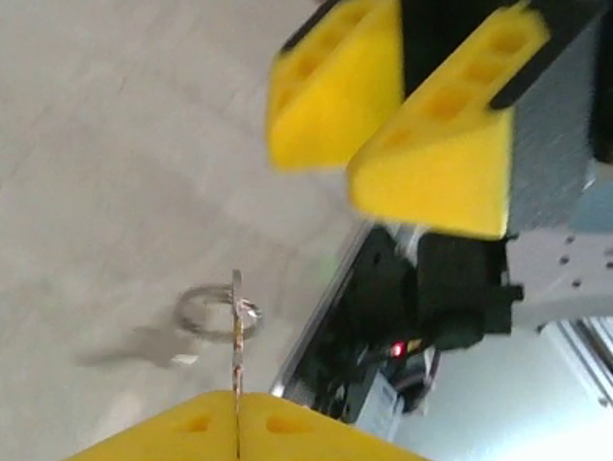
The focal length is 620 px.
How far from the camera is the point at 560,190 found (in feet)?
0.55

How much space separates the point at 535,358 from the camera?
80.0 centimetres

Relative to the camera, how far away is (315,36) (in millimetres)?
186

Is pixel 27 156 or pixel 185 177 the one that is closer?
pixel 27 156

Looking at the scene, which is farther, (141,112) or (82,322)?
(141,112)

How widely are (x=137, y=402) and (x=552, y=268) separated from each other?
0.979 ft

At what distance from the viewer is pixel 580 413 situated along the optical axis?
0.85 metres

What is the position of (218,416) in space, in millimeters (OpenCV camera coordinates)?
(-12, 24, 82)

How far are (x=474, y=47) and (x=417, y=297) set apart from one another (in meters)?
0.36

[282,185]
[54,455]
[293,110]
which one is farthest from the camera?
[282,185]

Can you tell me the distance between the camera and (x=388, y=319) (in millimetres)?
523

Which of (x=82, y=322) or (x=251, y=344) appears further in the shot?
(x=251, y=344)

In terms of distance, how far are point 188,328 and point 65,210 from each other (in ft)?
0.39

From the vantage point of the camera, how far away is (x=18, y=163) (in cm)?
36.9

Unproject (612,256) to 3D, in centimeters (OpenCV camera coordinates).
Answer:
(20.8, 1.7, 44.9)

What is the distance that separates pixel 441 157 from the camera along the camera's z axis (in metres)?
0.14

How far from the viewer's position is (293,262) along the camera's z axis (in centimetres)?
53.1

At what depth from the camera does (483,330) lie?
18.36 inches

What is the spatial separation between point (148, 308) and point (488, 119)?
31.9 centimetres

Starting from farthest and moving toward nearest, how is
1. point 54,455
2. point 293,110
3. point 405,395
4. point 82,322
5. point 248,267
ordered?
1. point 405,395
2. point 248,267
3. point 82,322
4. point 54,455
5. point 293,110

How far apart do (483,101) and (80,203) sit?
314 millimetres

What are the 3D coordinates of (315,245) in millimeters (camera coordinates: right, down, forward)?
(7, 13, 558)

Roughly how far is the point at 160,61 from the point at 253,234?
0.523 ft
